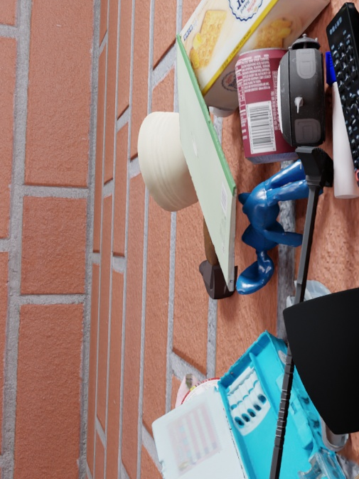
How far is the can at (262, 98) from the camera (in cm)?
68.5
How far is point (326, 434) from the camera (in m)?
0.582
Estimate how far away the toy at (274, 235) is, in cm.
69.7
